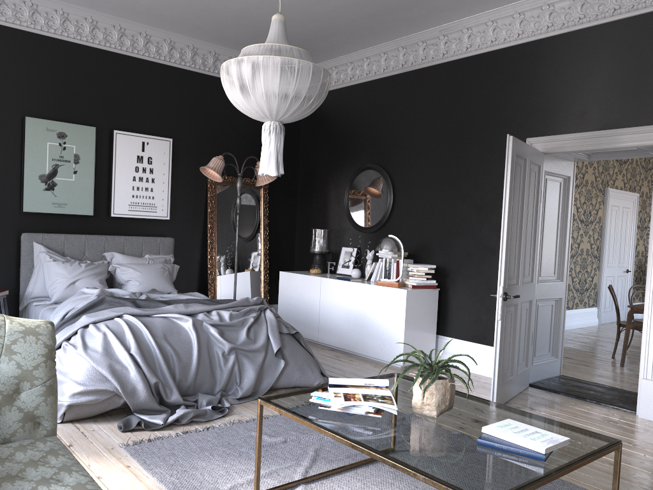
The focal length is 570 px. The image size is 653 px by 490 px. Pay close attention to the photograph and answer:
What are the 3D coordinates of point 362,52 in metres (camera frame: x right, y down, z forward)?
(0.48, -2.71, 7.54)

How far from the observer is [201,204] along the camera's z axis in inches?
305

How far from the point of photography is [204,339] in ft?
15.9

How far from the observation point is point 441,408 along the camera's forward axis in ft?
9.35

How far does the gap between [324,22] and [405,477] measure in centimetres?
516

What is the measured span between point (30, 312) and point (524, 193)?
5.12 m

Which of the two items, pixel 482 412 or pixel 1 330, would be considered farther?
pixel 482 412

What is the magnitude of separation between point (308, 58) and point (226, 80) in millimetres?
581

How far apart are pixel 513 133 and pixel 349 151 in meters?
2.54

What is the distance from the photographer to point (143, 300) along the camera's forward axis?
17.3 feet

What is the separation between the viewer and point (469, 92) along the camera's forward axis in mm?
6354

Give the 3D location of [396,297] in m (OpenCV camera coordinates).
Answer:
(0.78, 0.46, 6.29)

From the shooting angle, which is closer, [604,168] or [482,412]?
[482,412]

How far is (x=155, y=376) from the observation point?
169 inches

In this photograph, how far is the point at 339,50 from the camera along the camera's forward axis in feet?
24.8

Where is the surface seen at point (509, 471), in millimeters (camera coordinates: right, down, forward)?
(721, 850, 2231)

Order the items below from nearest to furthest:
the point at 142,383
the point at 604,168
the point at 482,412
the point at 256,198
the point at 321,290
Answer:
the point at 482,412 → the point at 142,383 → the point at 321,290 → the point at 256,198 → the point at 604,168

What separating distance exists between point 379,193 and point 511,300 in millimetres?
2787

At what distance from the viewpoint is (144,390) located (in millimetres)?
4219

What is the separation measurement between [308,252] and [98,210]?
306 centimetres

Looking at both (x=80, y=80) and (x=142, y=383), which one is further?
(x=80, y=80)

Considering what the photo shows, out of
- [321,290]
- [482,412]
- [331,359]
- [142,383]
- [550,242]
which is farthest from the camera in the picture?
[321,290]

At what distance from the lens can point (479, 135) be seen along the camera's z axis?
246 inches
